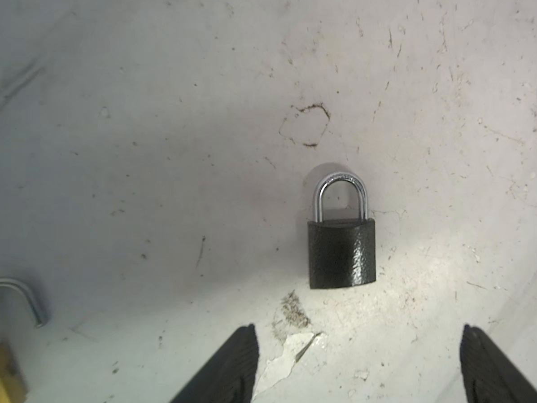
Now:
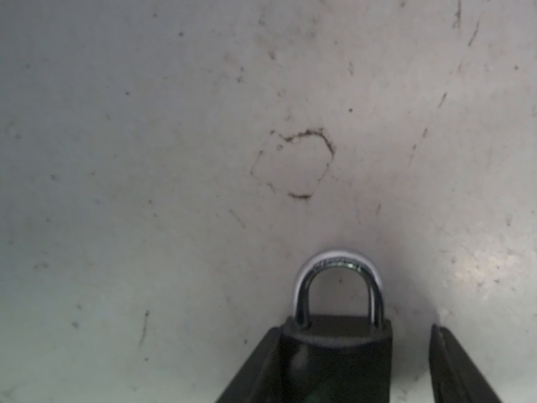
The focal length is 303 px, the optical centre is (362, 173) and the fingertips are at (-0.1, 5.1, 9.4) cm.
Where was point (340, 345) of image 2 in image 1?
[346, 226]
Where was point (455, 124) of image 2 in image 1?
[395, 98]
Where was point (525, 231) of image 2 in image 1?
[438, 156]
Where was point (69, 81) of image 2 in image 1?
[153, 77]
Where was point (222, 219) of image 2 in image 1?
[260, 163]
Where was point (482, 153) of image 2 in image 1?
[410, 114]
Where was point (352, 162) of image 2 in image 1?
[341, 122]
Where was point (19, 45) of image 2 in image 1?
[117, 55]
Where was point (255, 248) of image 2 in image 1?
[283, 181]
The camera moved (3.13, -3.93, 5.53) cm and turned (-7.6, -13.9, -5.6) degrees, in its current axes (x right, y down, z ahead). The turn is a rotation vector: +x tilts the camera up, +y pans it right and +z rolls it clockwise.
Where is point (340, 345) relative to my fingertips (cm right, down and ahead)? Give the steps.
Match in image 1: (346, 226)
Lens distortion: small
Without the rotation = (346, 226) rotated by (7.6, 13.9, 5.6) degrees = (417, 187)
Parallax in y = 187 - 345 = -158 px
Pixels from centre = 187 - 173 = 14 px
Depth = (focal length × move down - pixels from centre × move ahead) / parallax = (303 × (-3.93) - 14 × 5.53) / (-158) = (-1190.79 - 77.42) / (-158) = -1268.21 / (-158) = 8.0 cm
Right of the camera ≈ -0.6 cm
Down from the camera ≈ 4.3 cm
Offset = (right, down, depth) - fingertips = (-0.6, 4.3, 8.0) - (-0.1, 5.1, 9.4) = (-0.5, -0.8, -1.4) cm
Between the fingers? maybe
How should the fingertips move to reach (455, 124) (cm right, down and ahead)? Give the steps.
Match in image 1: (395, 98)
Lens distortion: small, but non-square pixels can throw off triangulation
Depth ≈ 8.6 cm
Right of the camera = (x - centre x) × depth / focal length = (455 - 362) × 8.6 / 303 = 2.6 cm
Down from the camera = (y - centre y) × depth / focal length = (124 - 173) × 8.6 / 303 = -1.4 cm
Offset = (right, down, depth) - fingertips = (2.6, -1.4, 8.6) - (-0.1, 5.1, 9.4) = (2.7, -6.5, -0.8) cm
Between the fingers? no
